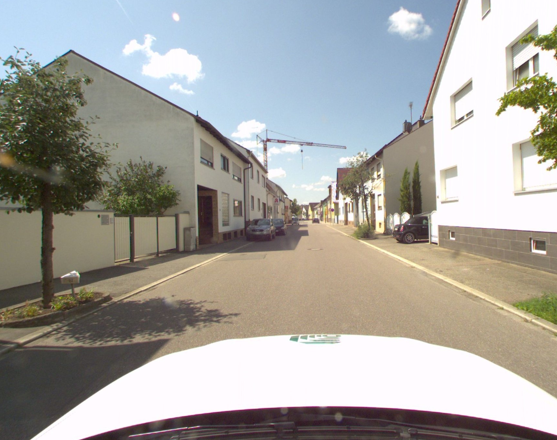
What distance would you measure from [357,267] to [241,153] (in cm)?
2109

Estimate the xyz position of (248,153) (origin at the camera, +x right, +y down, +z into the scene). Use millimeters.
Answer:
(-2555, -5847, 28564)

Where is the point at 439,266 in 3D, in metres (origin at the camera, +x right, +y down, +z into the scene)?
(4.67, 1.33, 8.64)

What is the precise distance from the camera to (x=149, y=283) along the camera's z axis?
8.21 m

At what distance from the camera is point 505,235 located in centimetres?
848

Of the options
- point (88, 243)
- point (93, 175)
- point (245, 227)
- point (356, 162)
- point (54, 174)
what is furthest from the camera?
point (245, 227)

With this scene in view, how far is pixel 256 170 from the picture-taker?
3323 centimetres

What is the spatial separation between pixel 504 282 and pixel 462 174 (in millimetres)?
5801

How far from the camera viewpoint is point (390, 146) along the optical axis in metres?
24.7

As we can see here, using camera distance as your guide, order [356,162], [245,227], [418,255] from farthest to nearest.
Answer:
1. [245,227]
2. [356,162]
3. [418,255]

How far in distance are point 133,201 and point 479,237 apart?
46.8ft

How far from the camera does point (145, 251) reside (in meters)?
12.8

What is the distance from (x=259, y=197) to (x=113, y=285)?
26909mm

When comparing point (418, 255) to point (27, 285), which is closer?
point (27, 285)

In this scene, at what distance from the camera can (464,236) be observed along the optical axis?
1094 cm

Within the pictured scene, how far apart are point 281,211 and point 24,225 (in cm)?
5690

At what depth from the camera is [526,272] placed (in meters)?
7.13

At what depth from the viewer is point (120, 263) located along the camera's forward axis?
11.5m

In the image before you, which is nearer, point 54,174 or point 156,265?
point 54,174

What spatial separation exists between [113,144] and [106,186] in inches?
34.0

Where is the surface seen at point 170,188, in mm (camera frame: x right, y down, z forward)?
(-5066, -1508, 15724)

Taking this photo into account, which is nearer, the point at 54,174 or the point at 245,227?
the point at 54,174

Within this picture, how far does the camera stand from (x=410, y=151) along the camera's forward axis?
2444 cm
